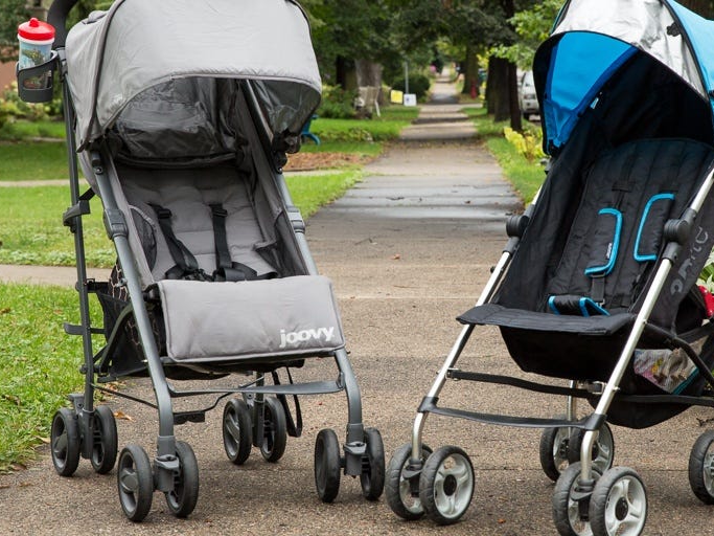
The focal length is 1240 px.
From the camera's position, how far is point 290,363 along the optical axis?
484cm

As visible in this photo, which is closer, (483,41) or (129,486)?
(129,486)

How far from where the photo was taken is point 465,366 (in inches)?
278

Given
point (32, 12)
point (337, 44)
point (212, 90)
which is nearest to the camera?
point (212, 90)

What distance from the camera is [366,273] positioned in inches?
410

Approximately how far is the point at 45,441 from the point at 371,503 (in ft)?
5.72

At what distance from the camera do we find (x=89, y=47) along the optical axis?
4.94m

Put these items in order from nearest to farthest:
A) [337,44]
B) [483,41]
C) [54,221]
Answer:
[54,221] → [483,41] → [337,44]

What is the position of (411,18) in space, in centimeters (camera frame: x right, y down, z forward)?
(140, -640, 3180)

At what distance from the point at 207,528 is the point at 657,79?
259 centimetres

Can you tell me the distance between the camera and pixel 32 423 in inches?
229

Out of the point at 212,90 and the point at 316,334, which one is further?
the point at 212,90

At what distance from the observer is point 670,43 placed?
444 cm

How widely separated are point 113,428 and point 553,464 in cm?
181

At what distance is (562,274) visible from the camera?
511cm

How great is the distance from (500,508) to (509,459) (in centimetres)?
70

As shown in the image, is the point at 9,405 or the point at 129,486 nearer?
the point at 129,486

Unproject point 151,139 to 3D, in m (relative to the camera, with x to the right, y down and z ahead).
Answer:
(-0.89, -0.55, 5.38)

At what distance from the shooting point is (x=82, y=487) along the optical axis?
505 centimetres

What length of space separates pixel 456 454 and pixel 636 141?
5.43 ft

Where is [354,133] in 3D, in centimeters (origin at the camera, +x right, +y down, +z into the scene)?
(-5, -342, 3159)

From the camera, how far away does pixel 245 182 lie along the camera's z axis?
18.7 feet

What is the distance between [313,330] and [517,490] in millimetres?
1055
